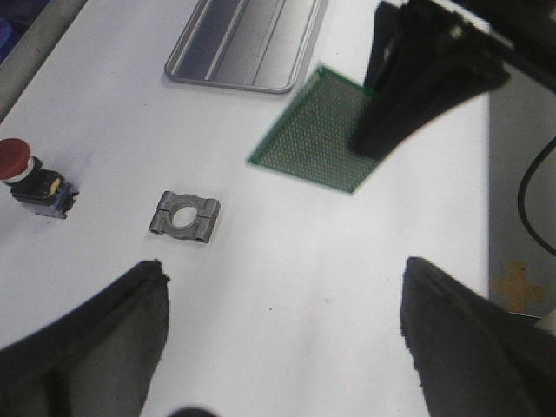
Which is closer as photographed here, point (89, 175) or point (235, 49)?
point (89, 175)

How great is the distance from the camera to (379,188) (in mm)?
366

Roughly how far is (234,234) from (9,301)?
0.188 m

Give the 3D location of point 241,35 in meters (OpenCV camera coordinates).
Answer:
(-0.042, -0.174, 0.480)

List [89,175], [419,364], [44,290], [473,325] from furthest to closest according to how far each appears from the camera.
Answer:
1. [89,175]
2. [44,290]
3. [419,364]
4. [473,325]

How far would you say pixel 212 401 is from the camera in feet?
0.972

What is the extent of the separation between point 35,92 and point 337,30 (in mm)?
335

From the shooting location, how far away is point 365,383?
292 millimetres

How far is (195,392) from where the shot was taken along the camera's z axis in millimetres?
300

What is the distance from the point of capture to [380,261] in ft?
1.092

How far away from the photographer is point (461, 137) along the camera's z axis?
1.255 ft

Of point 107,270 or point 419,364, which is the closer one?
point 419,364

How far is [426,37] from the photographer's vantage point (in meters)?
0.178

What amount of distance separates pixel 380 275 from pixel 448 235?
0.064 metres

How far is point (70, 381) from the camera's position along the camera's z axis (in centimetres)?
6.8

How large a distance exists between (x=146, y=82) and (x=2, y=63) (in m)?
0.144

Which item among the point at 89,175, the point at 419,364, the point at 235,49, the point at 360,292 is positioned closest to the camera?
the point at 419,364

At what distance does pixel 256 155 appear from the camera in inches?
7.91

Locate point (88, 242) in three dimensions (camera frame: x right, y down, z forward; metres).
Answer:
(-0.163, 0.044, 0.368)

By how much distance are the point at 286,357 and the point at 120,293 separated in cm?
23.6

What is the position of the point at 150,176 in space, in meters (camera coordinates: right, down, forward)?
(-0.119, -0.013, 0.398)

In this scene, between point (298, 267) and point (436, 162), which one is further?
point (436, 162)
